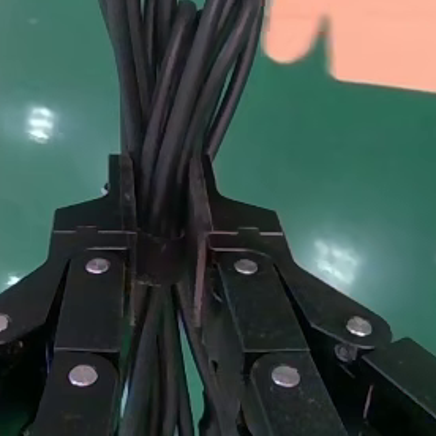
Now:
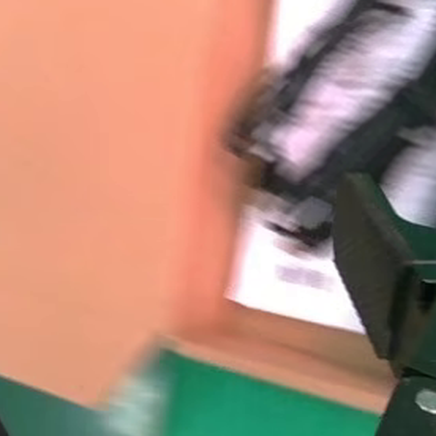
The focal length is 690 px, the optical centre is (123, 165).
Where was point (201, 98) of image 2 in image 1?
out of view
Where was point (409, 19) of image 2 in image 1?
out of view
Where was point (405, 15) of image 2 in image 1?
out of view
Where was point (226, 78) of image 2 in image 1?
out of view
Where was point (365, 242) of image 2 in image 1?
on the gripper
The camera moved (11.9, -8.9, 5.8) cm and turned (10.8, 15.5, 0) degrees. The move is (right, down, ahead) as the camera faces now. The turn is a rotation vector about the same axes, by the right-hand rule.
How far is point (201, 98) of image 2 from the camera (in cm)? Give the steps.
Same point in image 1: out of view, so can't triangulate
Depth ≈ 34.8 cm
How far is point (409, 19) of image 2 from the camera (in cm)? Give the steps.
Same point in image 1: out of view, so can't triangulate
Depth ≈ 32.3 cm
